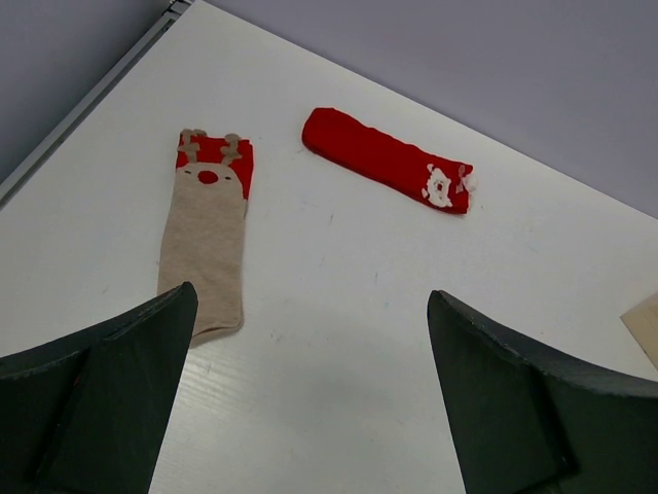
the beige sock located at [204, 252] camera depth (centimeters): 40
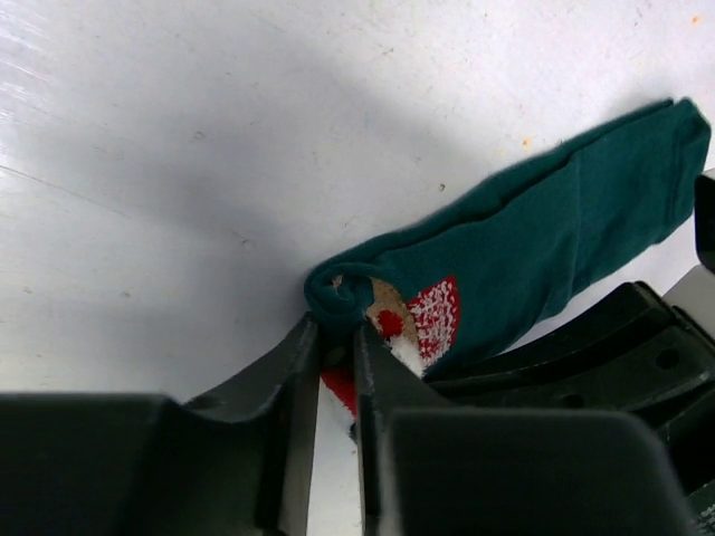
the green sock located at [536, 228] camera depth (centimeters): 19
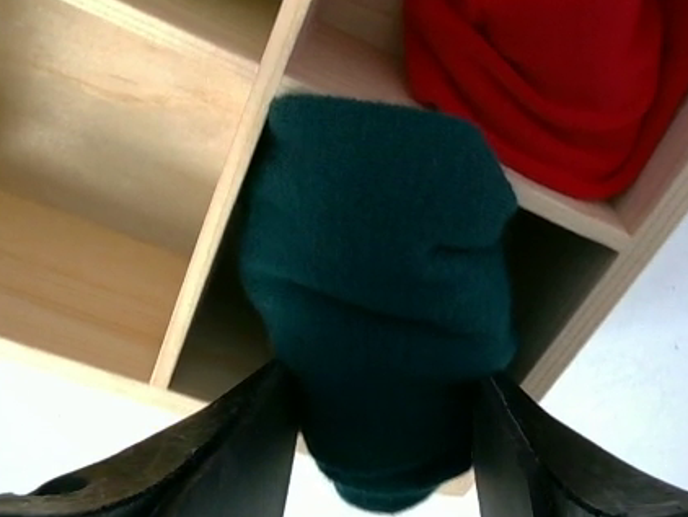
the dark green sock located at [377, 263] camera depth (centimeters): 12
